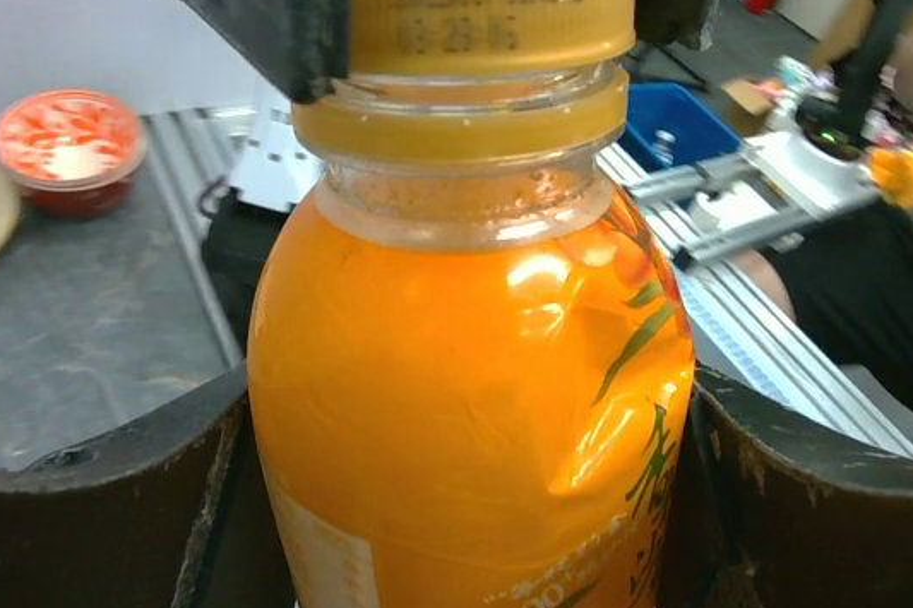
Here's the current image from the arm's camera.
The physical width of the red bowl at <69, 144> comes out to 124 mm.
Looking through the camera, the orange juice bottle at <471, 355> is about 71 mm away.
